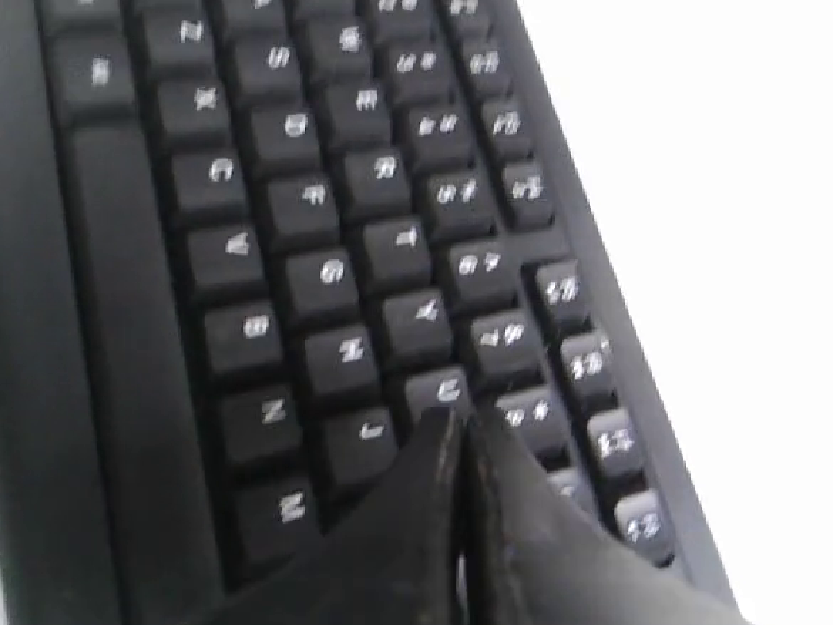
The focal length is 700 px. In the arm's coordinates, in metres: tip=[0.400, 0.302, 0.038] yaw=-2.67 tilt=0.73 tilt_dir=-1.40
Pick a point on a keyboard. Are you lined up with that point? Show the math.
Keyboard: at (299, 224)
Spot straight below the gripper: (418, 504)
Error right in the picture: about -0.030 m
Error up in the picture: about 0.062 m
Picture right, in the arm's axes = (cos(yaw), sin(yaw)) = (cos(-2.67), sin(-2.67)) = (-0.891, -0.454)
Picture up, in the arm's axes = (-sin(yaw), cos(yaw)) = (0.454, -0.891)
Move = error right * picture right + error up * picture up = -0.030 * (-0.891, -0.454) + 0.062 * (0.454, -0.891) = (0.055, -0.042) m
Target = tip + move = (0.400, 0.302) + (0.055, -0.042) = (0.455, 0.260) m
Length of the move = sqrt(0.055^2 + (-0.042)^2) = 0.069 m
Lined up (within 0.02 m)? 0.069 >= 0.02, so no
